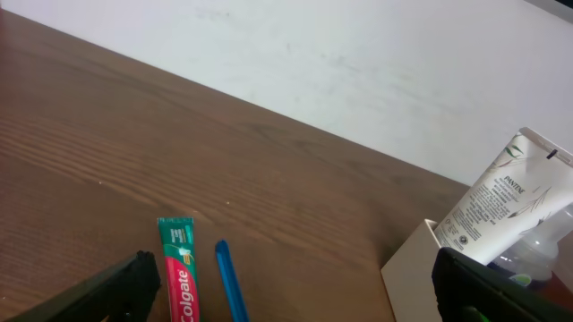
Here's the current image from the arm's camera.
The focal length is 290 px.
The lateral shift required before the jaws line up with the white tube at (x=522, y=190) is 19 cm to the right.
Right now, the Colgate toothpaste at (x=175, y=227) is 21 cm from the gripper tips.
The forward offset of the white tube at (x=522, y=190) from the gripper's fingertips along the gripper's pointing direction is 13 cm.
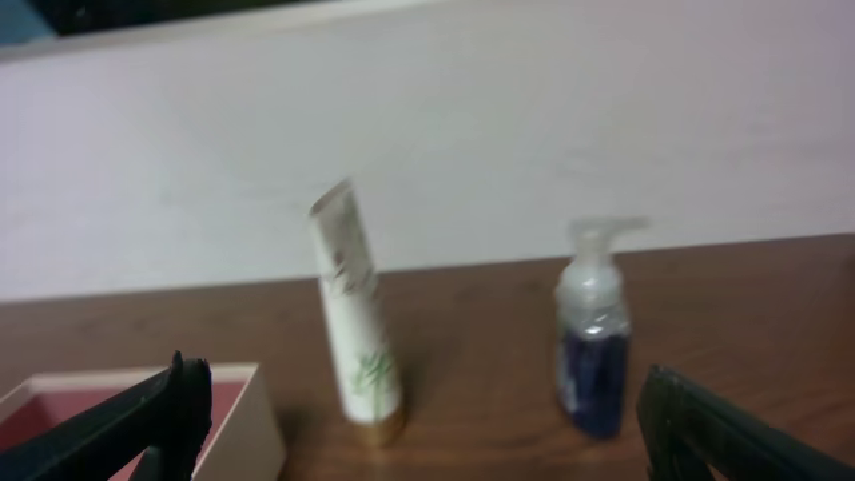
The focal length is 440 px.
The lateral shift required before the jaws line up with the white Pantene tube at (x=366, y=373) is 4 cm to the left.
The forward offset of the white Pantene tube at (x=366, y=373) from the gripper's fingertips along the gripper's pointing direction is 18 cm.
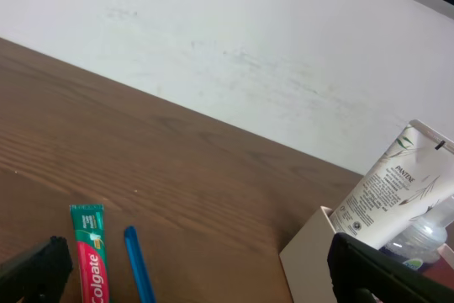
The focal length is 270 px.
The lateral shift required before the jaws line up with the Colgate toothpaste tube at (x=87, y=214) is 11 cm to the left.
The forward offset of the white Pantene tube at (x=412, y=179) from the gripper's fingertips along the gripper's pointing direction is 14 cm.
